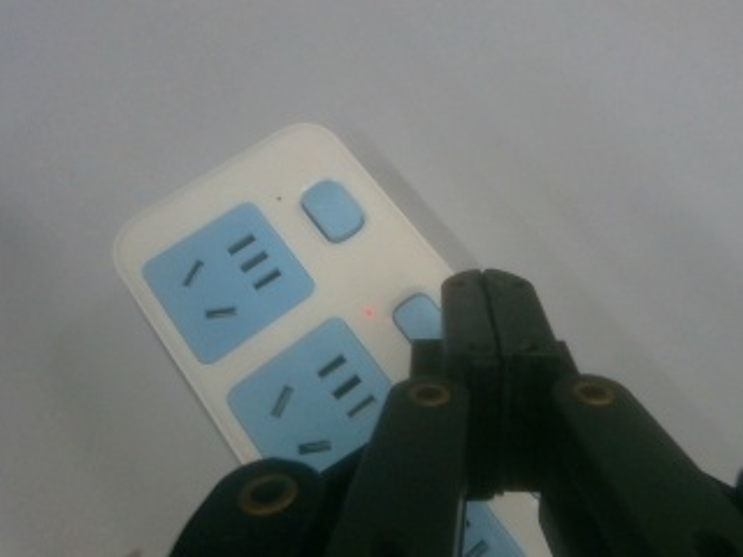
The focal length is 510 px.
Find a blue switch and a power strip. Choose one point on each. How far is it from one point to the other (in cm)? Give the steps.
Blue switch: at (335, 212), depth ≈ 14.0 cm
Power strip: at (284, 272), depth ≈ 13.4 cm
Gap in the image plane ≈ 2.1 cm
Depth gap = 14.0 - 13.4 = 0.6 cm
Total distance = sqrt(gap in the image plane^2 + depth gap^2) = sqrt(2.1^2 + 0.6^2) = 2.2 cm
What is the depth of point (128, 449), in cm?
14.4
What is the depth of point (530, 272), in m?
0.171
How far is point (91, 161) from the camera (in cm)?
17.3
